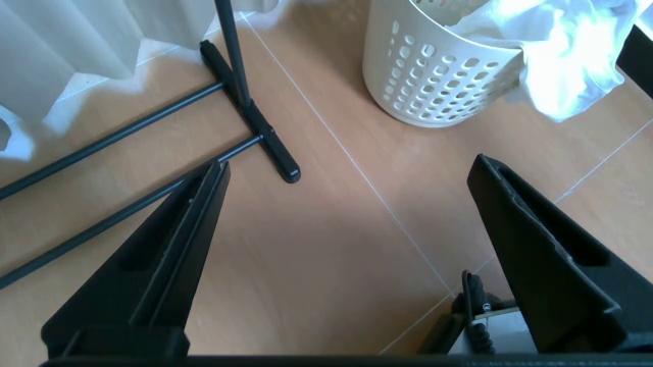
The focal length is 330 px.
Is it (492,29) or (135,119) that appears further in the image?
(135,119)

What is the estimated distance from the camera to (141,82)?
2.616 feet

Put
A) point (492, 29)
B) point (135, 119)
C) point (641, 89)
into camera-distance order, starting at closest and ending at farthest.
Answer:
point (492, 29) → point (135, 119) → point (641, 89)

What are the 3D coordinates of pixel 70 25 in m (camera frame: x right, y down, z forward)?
(-0.448, -0.282, 0.598)

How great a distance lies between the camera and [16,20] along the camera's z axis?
58.8cm

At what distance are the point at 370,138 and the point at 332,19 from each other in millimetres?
363

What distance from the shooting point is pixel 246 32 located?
872 millimetres

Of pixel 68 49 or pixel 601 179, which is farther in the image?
pixel 601 179

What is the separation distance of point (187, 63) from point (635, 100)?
3.962ft

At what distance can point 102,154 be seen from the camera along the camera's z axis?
0.733m

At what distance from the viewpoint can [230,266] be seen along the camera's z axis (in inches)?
26.93

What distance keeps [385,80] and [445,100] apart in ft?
0.427

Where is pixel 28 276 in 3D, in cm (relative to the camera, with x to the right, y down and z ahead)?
(-56.6, 18.1, 64.5)

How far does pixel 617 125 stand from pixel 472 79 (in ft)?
2.008

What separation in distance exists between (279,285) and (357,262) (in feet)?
0.559

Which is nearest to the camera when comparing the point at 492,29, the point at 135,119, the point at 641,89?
the point at 492,29

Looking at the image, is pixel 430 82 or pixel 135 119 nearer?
pixel 430 82

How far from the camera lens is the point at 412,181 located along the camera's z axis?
0.781 m

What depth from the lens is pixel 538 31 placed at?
1.749ft

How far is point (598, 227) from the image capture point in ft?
2.577

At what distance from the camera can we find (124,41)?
722 millimetres

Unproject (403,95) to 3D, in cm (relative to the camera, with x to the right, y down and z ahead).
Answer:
(17.2, -18.5, 70.4)

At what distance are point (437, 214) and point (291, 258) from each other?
34.3 cm
